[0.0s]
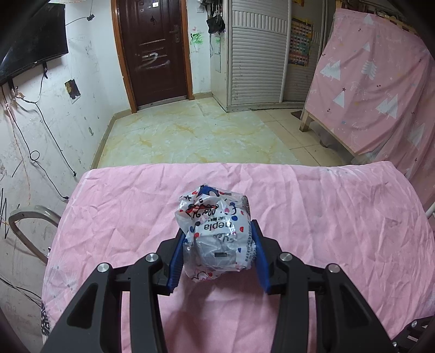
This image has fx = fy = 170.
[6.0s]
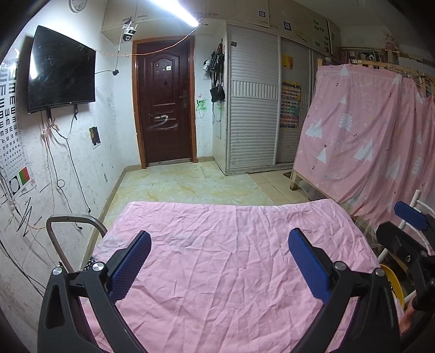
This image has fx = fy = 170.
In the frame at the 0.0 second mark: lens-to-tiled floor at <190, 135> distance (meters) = 1.6
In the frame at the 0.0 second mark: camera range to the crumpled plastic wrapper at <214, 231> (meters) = 0.1
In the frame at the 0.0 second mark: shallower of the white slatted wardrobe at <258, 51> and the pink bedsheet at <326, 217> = pink bedsheet
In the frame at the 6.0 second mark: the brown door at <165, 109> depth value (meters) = 2.2
